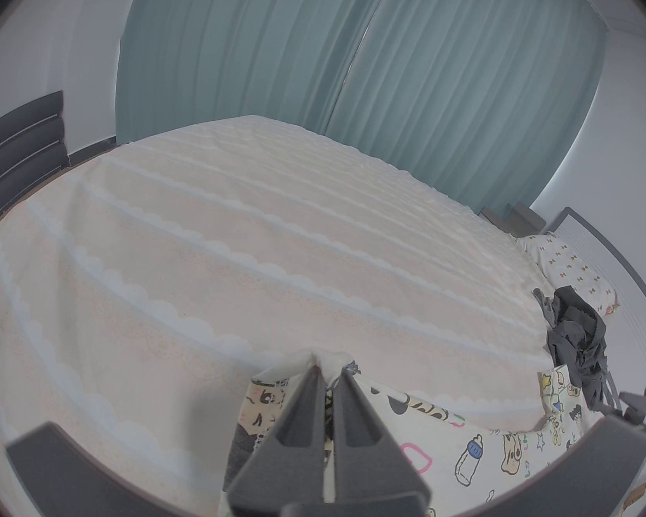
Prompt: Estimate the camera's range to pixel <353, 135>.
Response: 1.047 m.

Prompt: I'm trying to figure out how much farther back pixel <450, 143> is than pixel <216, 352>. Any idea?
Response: 0.878 m.

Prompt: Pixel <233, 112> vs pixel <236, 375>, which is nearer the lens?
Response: Pixel <236, 375>.

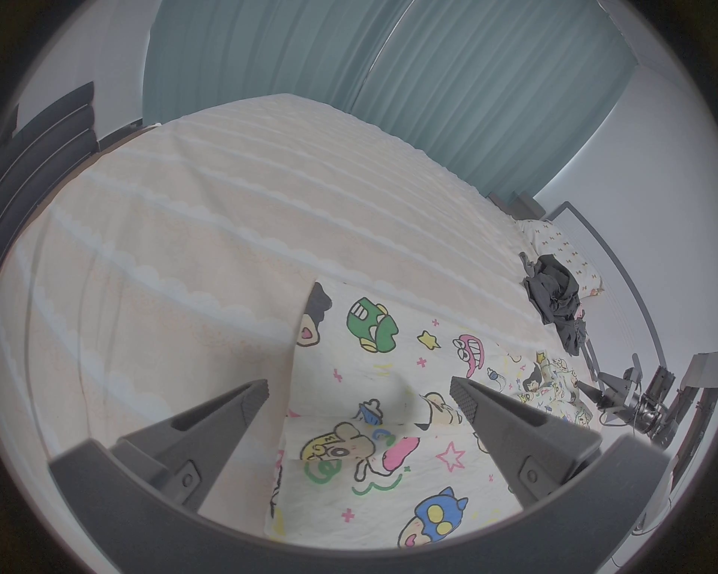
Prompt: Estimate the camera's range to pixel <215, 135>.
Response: 0.235 m.

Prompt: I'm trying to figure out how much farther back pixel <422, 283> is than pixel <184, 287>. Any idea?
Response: 0.117 m.

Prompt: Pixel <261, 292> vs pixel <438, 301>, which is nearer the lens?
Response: Pixel <261, 292>.

